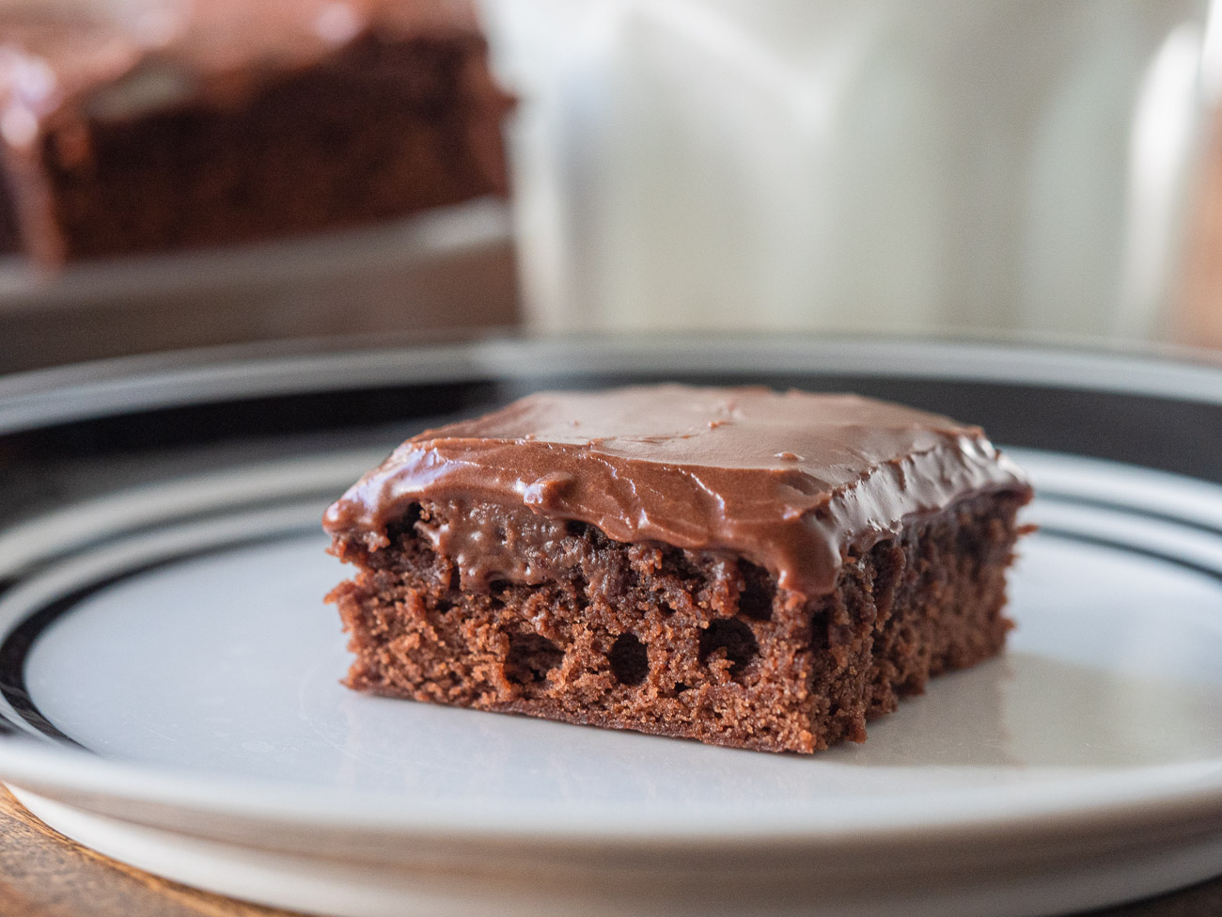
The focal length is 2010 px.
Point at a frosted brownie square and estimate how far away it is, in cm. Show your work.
Location: (682, 561)
Endpoints: (330, 595), (1010, 551)
Span in the image = √((1010 − 330)² + (595 − 551)²) = 681 px
Physical span ≈ 7.3 cm
Depth = focal length × physical span ÷ span in the image = 2010 × 7.3 ÷ 681 = 21.5 cm
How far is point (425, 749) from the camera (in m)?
0.21
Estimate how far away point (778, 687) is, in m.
0.21
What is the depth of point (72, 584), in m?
0.25
